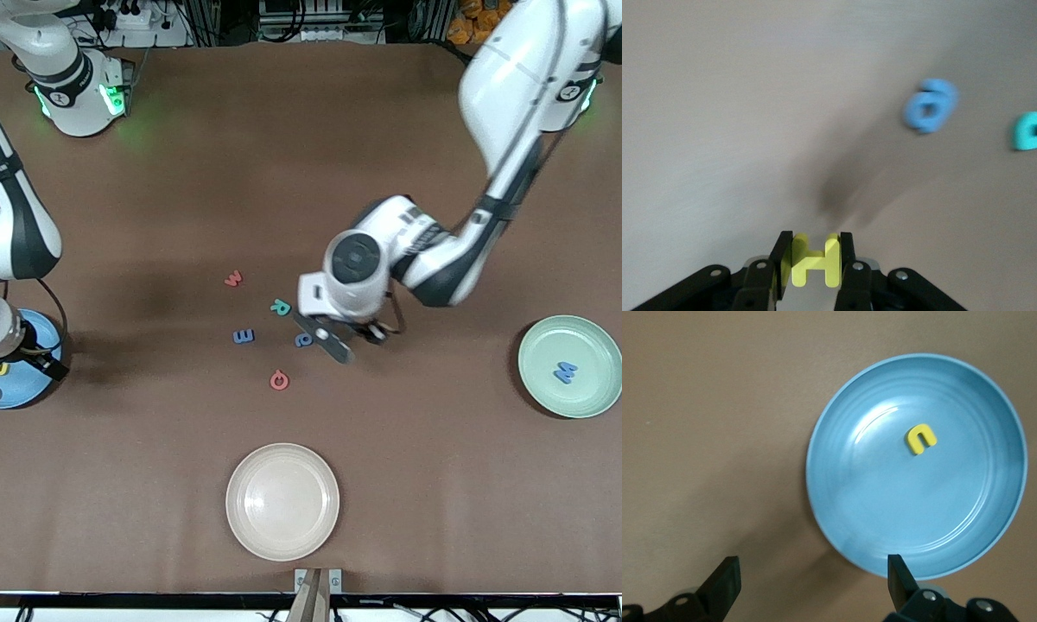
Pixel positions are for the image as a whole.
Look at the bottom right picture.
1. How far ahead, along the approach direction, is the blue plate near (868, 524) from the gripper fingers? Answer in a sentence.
The gripper's remaining advance to be level with the blue plate near (868, 524) is 6.9 centimeters.
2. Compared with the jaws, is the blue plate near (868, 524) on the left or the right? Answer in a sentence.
Compared with the jaws, the blue plate near (868, 524) is off to the right.
